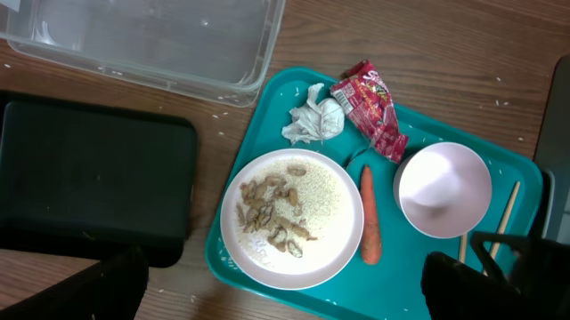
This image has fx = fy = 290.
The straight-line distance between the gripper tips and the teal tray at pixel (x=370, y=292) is 36.7 cm.
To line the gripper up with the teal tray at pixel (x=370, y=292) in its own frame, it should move 12.0 cm to the right and 27.5 cm down.
